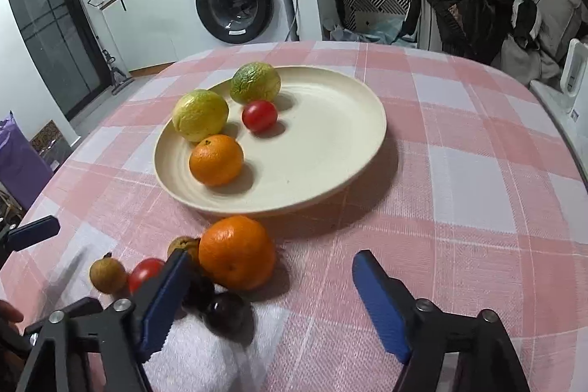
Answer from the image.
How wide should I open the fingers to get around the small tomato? Probably around 3.3 cm.
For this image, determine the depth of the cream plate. Estimated at 21.7 cm.
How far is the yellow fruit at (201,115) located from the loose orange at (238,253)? Close to 14.3 cm.
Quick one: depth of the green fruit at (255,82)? Roughly 23.4 cm.
